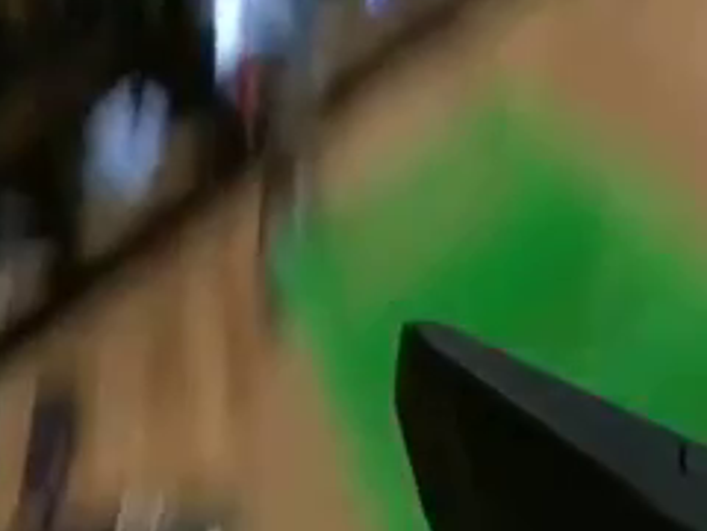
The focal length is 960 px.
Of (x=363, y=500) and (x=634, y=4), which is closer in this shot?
(x=363, y=500)

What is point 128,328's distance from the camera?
0.71m

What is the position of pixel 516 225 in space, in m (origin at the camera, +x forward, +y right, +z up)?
(0.474, 0.072, 0.019)

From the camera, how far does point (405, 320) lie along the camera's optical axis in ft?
1.52

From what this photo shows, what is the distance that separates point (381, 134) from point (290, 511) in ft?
0.97

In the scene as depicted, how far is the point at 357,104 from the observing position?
0.73 meters

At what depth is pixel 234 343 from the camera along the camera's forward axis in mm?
608

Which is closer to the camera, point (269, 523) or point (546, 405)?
point (546, 405)

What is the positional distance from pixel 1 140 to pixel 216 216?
30.1 cm

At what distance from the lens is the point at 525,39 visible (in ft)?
2.12

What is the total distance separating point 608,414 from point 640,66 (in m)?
0.50

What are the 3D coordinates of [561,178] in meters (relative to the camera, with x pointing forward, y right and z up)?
(0.481, 0.093, 0.041)

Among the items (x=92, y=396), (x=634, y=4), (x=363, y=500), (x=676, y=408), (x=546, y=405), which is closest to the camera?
(x=546, y=405)

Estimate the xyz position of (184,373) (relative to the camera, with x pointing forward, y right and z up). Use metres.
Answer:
(0.621, -0.110, -0.070)

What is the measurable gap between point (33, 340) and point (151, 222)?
0.486 feet

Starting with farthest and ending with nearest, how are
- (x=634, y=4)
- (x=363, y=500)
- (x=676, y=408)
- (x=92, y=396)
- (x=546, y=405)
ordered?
(x=92, y=396) → (x=634, y=4) → (x=363, y=500) → (x=676, y=408) → (x=546, y=405)

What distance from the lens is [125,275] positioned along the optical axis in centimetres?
78.4

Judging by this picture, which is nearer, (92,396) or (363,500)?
(363,500)

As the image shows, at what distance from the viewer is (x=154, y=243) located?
794 mm

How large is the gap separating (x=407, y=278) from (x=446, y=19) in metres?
0.32

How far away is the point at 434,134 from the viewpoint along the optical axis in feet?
2.09

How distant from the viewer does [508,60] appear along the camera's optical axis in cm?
64.0

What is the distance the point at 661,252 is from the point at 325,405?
6.97 inches
